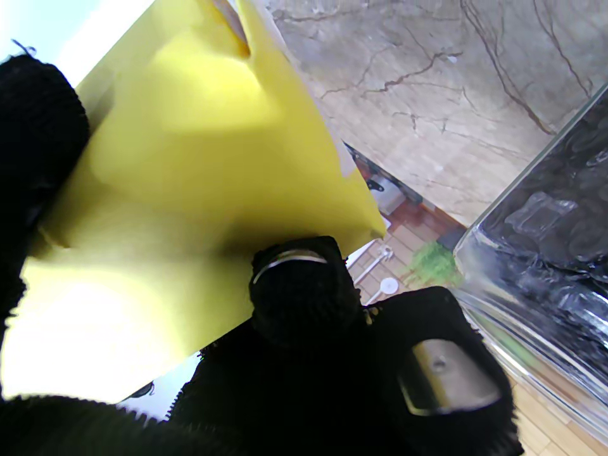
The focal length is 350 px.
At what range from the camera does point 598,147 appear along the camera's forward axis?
0.12 m

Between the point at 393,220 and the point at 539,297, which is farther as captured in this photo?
the point at 393,220

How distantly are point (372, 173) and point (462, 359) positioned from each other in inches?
26.59

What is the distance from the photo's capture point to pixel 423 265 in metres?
0.61

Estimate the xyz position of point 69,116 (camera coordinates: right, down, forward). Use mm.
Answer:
(-65, -31, 95)

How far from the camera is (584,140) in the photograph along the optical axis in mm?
131

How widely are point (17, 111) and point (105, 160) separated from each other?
0.02 metres

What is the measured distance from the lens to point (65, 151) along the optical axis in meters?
0.10

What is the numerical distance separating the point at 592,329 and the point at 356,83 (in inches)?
13.86

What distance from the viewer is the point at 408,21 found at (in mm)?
257

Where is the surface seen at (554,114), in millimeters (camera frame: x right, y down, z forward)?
(157, -71, 223)

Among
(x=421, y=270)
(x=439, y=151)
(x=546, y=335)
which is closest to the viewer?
(x=546, y=335)

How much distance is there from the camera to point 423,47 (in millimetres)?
265

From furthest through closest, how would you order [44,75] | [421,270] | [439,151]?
1. [421,270]
2. [439,151]
3. [44,75]

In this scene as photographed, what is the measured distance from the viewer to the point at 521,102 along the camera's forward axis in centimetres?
23.6

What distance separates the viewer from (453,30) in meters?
0.23

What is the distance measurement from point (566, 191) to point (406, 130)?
29.1cm

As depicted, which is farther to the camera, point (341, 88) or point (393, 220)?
point (393, 220)

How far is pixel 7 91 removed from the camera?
3.32 inches

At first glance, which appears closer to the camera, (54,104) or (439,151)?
(54,104)

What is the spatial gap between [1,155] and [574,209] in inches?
6.51

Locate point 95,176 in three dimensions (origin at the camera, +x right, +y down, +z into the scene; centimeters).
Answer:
(-6.0, -1.5, 9.8)

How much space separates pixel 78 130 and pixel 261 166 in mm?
53
